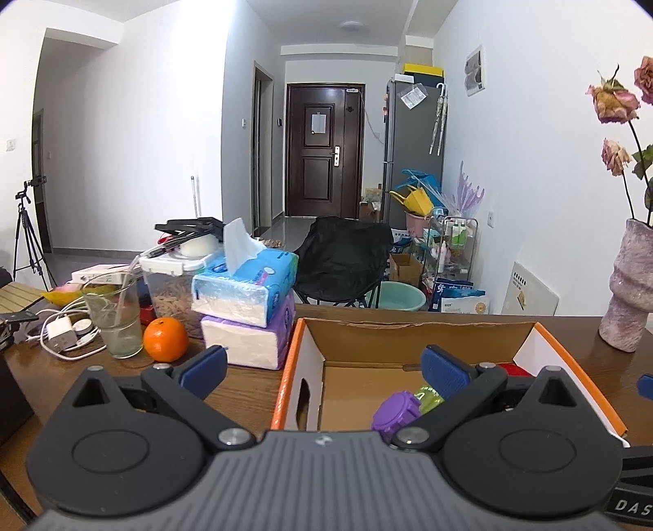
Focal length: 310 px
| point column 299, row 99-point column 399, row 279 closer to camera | point column 399, row 279 |
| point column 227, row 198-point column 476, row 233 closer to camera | point column 476, row 233 |
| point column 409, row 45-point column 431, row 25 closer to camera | point column 431, row 25 |
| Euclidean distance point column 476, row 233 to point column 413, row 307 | 0.67 m |
